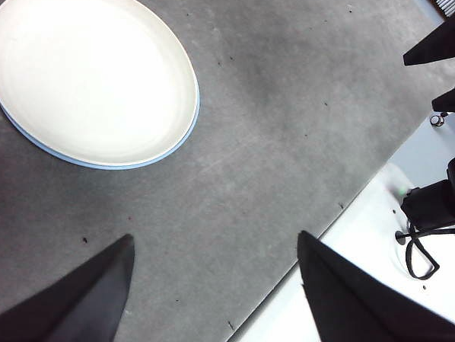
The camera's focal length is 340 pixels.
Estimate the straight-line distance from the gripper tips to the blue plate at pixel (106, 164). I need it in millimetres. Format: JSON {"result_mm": 226}
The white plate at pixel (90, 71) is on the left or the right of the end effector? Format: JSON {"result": "left"}
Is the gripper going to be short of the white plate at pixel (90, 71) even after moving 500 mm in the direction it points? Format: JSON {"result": false}
